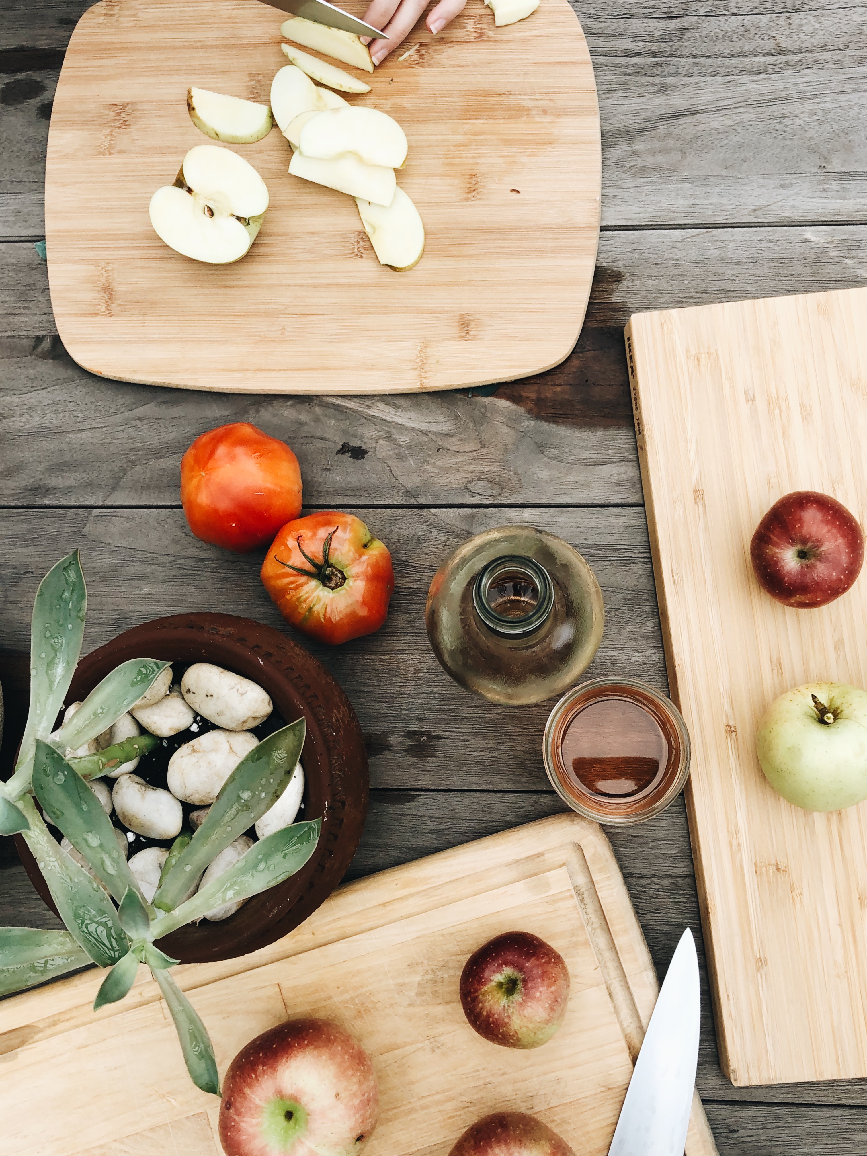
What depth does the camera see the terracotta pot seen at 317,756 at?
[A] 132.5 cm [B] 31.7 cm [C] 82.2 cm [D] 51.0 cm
D
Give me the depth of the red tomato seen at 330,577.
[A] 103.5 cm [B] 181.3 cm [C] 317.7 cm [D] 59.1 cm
D
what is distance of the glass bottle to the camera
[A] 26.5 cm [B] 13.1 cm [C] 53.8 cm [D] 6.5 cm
C
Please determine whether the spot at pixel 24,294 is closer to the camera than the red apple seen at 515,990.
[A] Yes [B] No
B
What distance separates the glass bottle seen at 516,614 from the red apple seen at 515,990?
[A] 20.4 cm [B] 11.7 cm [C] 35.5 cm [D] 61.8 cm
A
